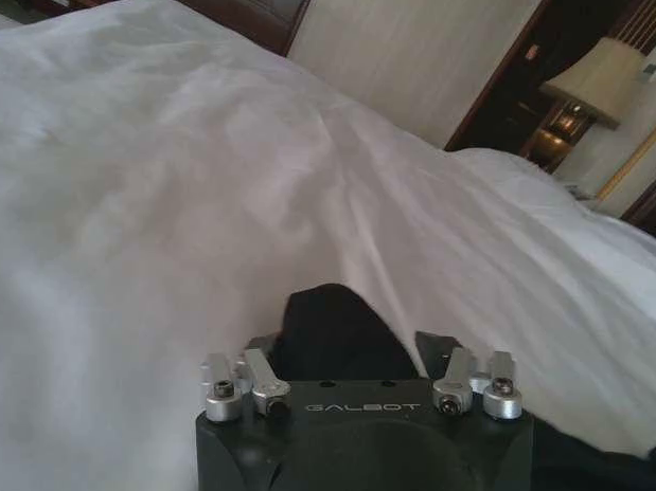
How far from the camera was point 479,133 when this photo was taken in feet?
10.97

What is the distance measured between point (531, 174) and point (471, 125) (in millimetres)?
2272

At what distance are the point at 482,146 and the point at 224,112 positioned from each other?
10.566ft

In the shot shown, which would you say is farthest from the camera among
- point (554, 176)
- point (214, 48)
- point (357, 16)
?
point (357, 16)

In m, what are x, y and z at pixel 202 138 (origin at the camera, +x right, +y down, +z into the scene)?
(-0.127, -0.109, 0.425)

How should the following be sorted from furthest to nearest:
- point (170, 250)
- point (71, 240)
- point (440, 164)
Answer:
point (440, 164) > point (170, 250) > point (71, 240)

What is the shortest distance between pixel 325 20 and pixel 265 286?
3.06 meters

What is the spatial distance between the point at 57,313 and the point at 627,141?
257.6 cm

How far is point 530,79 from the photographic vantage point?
3127mm

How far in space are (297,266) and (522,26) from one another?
3.58m

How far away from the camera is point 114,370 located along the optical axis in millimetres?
169

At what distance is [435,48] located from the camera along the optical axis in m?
3.10

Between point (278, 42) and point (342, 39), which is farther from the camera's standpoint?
point (342, 39)

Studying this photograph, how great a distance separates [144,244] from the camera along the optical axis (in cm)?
23.7

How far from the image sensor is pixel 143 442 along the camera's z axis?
15.3 cm

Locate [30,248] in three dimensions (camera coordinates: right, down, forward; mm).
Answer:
(-140, 1, 194)

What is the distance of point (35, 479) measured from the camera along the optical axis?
0.427 feet

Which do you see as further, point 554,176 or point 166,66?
point 554,176

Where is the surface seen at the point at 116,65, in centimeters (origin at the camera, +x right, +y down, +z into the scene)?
(-25.4, -21.7, 49.9)

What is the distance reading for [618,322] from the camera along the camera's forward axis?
58.4 centimetres

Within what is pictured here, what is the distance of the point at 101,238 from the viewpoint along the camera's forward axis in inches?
8.80

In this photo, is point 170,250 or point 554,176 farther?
point 554,176

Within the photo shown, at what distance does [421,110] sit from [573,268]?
2.89 metres
